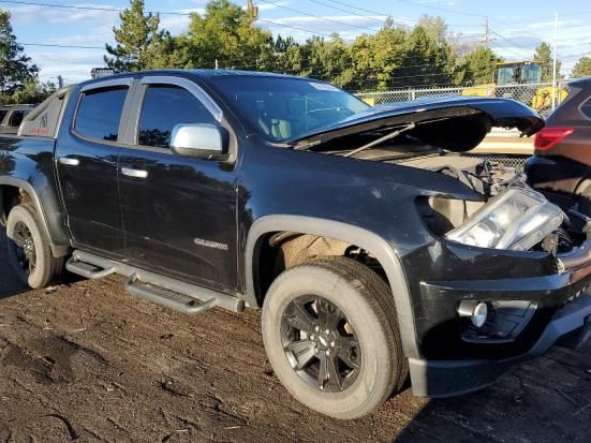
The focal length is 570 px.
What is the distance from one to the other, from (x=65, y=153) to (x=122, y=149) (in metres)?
0.77

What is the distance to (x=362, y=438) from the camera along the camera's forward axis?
288 cm

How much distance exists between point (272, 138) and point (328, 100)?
1.11 m

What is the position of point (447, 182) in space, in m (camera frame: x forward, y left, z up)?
(2.71, -0.72, 0.18)

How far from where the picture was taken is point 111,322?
4493 millimetres

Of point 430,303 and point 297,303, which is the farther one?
point 297,303

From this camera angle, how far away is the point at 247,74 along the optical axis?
4150mm

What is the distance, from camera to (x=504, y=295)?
2.61m

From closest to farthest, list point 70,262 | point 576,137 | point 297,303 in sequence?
point 297,303, point 70,262, point 576,137

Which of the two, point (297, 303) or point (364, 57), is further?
point (364, 57)

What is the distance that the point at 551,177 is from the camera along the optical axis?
645 cm

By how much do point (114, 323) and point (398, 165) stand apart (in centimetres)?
277

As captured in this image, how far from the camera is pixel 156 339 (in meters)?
4.15

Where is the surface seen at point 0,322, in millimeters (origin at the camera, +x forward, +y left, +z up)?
(4499, 2374, -811)

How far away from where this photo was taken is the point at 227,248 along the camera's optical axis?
3.42 metres

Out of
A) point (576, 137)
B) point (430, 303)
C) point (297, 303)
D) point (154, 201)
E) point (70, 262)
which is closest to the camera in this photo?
point (430, 303)

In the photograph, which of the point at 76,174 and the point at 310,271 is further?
the point at 76,174

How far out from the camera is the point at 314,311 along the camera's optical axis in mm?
3128

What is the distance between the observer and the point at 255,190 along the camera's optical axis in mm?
3211

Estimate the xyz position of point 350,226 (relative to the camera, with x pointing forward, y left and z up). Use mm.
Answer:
(2796, -269, -26)

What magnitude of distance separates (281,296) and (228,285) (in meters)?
0.52

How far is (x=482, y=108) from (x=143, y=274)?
8.36 ft

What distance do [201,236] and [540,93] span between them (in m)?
16.8
